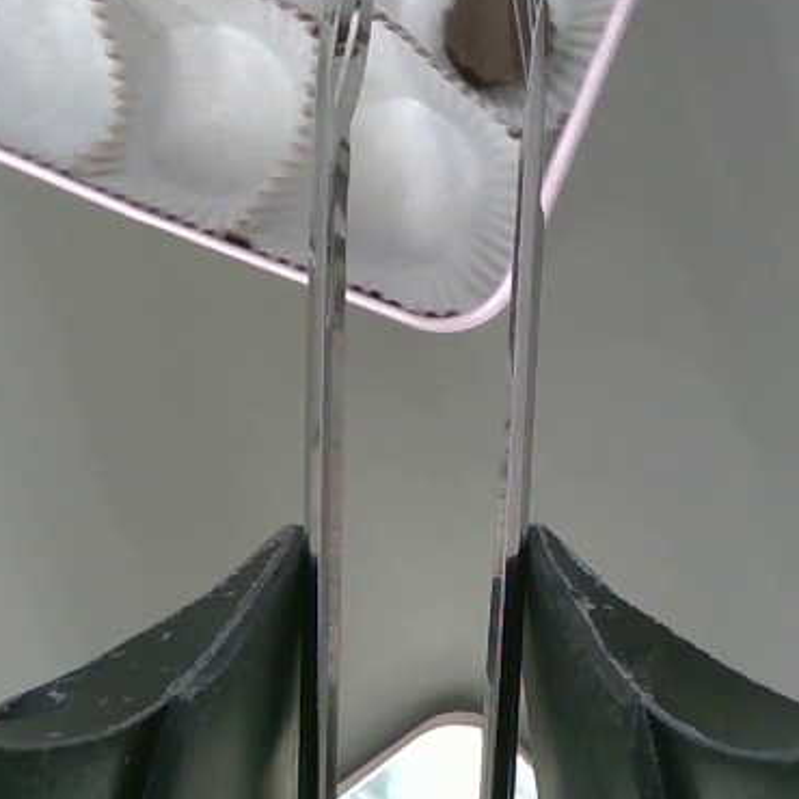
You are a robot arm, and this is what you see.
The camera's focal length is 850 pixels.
For 'the gripper does not have the paper cup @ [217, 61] on its ___ side' to be inaccurate in the camera view, which word goes in the blank, left or right?
=> left
If the image were mistakenly rotated 180 degrees, which side of centre would the paper cup land on, left or right?
=> right
